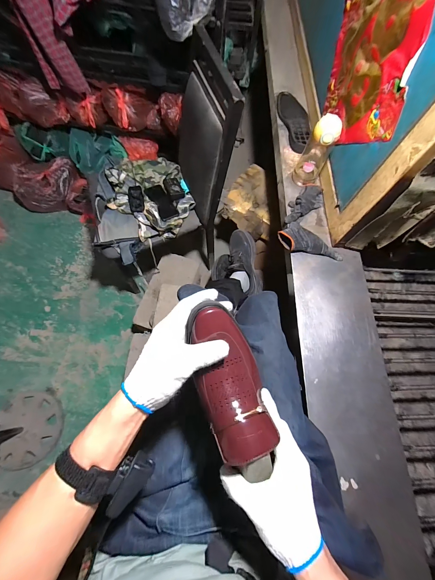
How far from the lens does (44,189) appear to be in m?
1.38

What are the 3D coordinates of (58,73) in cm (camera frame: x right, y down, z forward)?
(-68.3, -92.6, 103.8)

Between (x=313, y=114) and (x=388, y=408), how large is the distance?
3.208 ft

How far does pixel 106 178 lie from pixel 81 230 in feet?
1.82

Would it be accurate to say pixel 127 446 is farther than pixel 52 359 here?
No

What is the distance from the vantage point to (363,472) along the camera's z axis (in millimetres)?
515

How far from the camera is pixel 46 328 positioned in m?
1.22

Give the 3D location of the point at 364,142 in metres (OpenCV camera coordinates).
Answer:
(0.350, -0.351, 0.579)

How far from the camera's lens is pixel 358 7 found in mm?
621

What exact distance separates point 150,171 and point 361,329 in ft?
3.20

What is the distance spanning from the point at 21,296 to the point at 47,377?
449 millimetres

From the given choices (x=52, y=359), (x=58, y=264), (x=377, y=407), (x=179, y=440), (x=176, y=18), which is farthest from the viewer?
(x=58, y=264)

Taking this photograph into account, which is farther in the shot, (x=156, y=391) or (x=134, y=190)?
(x=134, y=190)

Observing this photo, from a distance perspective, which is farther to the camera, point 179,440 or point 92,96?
point 92,96

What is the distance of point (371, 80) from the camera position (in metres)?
0.56

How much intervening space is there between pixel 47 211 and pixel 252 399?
168.9 cm

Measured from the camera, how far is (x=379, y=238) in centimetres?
65.4

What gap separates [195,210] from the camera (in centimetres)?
102.0

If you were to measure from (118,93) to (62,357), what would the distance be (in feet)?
4.33

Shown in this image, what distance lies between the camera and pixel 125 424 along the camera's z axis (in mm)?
293

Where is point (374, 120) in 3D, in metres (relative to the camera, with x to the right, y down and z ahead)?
(0.351, -0.378, 0.540)

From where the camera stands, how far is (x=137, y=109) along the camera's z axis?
4.058ft

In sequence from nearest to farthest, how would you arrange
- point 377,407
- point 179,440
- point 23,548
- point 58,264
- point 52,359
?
point 23,548, point 179,440, point 377,407, point 52,359, point 58,264
